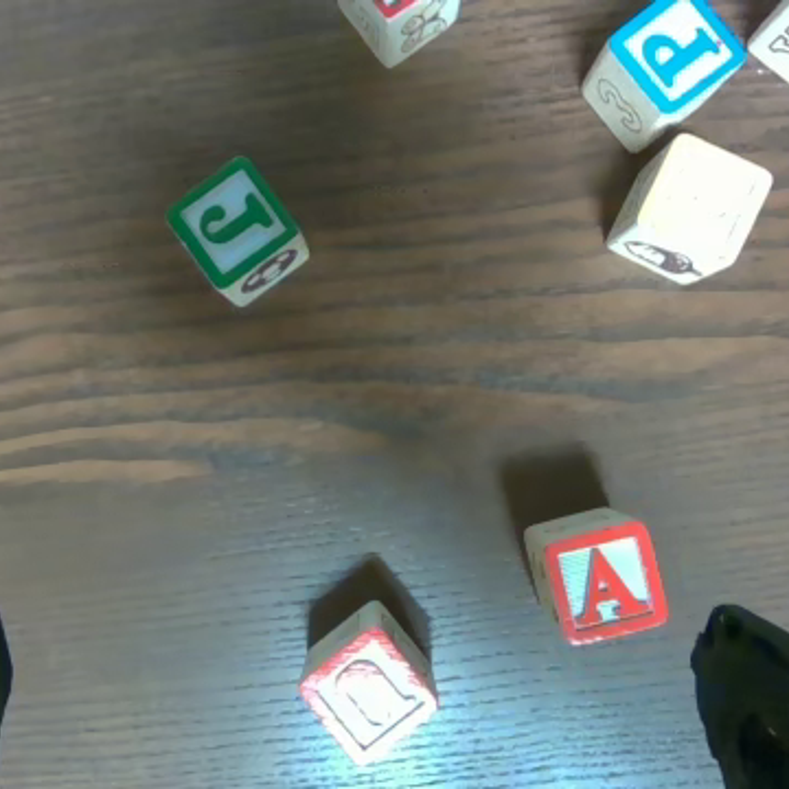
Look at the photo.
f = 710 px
Which sits closer to the frame's right border: the red block at column 367, row 680 or the green block at column 235, row 226?
the red block

Mirror the photo across its vertical centre line. From the green block at column 235, row 226, which way is the red block at column 367, row 680 now, left or right?
left

